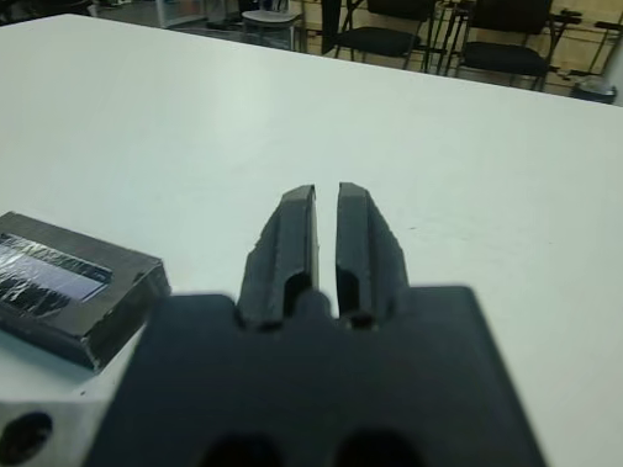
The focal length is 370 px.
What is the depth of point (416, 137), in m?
0.40
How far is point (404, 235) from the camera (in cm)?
26.9
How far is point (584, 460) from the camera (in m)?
0.15
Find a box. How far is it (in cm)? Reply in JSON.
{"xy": [42, 304], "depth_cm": 17.5}
